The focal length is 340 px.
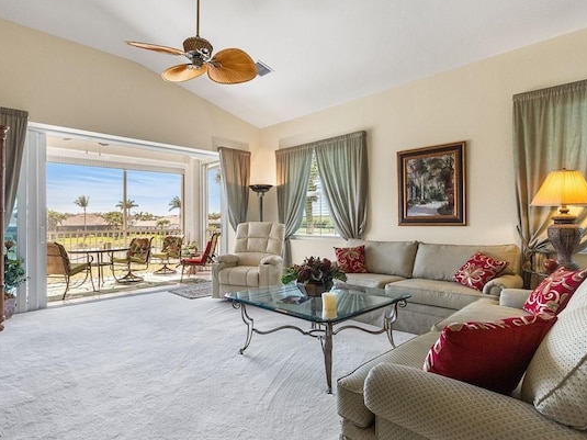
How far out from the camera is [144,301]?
186 inches

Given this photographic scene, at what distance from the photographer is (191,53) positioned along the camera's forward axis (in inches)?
111

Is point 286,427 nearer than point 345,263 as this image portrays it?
Yes

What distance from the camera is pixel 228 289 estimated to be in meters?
4.59

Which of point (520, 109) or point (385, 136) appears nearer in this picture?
point (520, 109)

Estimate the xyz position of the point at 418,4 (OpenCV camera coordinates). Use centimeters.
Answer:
(111, -193, 313)

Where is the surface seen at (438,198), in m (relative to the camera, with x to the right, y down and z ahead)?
(1.72, -0.26, 4.20)

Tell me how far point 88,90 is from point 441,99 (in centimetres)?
441

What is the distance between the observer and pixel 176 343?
10.1ft

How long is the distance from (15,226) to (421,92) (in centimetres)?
520

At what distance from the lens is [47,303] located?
14.8 ft

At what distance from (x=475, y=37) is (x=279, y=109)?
2883mm

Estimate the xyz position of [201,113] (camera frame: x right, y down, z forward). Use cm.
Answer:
(-152, -175, 555)

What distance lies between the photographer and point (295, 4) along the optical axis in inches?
131

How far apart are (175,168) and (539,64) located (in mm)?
7449

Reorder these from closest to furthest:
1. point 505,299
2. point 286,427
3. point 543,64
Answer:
point 286,427
point 505,299
point 543,64

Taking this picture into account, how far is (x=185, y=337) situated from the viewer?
10.7ft

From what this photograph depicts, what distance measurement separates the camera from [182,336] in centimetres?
329

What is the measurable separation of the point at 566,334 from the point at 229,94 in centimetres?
517

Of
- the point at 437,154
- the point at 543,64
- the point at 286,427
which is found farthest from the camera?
the point at 437,154

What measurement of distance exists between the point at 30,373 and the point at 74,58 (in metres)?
3.71

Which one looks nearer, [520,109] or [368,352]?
[368,352]

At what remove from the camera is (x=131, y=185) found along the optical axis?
8199mm
